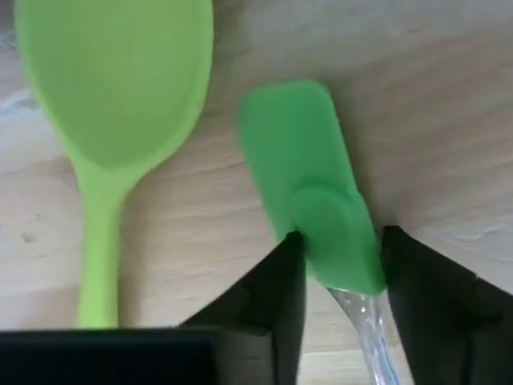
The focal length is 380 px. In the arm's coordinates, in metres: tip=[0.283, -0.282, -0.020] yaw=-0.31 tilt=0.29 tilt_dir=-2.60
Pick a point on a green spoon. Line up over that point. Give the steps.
Green spoon: pixel (113, 74)
Going straight down, the gripper lands at: (340, 244)
Error right in the picture ≈ -0.058 m
Error up in the picture ≈ 0.047 m
Picture right, in the arm's axes = (cos(yaw), sin(yaw)) = (cos(-0.31), sin(-0.31)) = (0.952, -0.305)
Picture up, in the arm's axes = (-sin(yaw), cos(yaw)) = (0.305, 0.952)
Move = error right × picture right + error up × picture up = -0.058 × (0.952, -0.305) + 0.047 × (0.305, 0.952) = (-0.041, 0.062) m
Target = tip + move = (0.283, -0.282) + (-0.041, 0.062) = (0.242, -0.220) m
Distance to move = √((-0.041)² + 0.062²) = 0.074 m
Lined up to begin with (within 0.02 m)? 0.074 ≥ 0.02, so no
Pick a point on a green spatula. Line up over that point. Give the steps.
Green spatula: pixel (305, 182)
Going straight down, the gripper lands at: (340, 244)
Error right in the picture ≈ -0.009 m
Error up in the picture ≈ 0.024 m
Picture right, in the arm's axes = (cos(yaw), sin(yaw)) = (cos(-0.31), sin(-0.31)) = (0.952, -0.305)
Picture up, in the arm's axes = (-sin(yaw), cos(yaw)) = (0.305, 0.952)
Move = error right × picture right + error up × picture up = -0.009 × (0.952, -0.305) + 0.024 × (0.305, 0.952) = (-0.001, 0.026) m
Target = tip + move = (0.283, -0.282) + (-0.001, 0.026) = (0.282, -0.256) m
Distance to move = √((-0.001)² + 0.026²) = 0.026 m
Lined up to begin with (within 0.02 m)? 0.026 ≥ 0.02, so no
